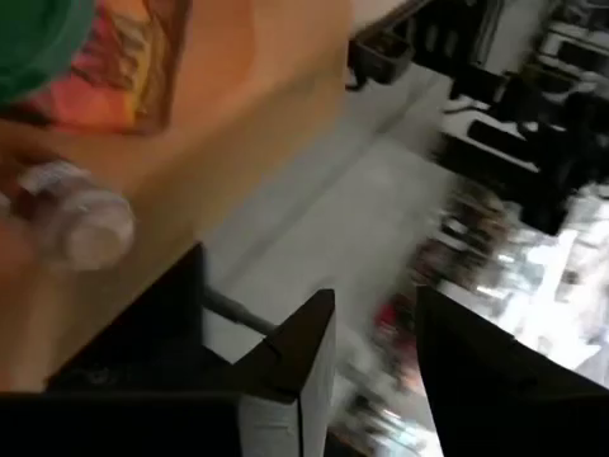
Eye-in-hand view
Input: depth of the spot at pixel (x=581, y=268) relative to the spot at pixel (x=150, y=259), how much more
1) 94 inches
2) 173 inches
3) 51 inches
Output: 1) 94 inches
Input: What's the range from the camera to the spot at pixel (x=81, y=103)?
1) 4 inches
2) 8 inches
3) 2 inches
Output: 2) 8 inches
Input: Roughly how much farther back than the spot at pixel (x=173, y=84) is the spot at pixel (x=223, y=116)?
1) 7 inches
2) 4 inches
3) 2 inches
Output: 3) 2 inches
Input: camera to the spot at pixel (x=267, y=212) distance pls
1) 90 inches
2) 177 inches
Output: 1) 90 inches
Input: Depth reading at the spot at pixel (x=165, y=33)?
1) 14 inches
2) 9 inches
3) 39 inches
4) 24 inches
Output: 2) 9 inches
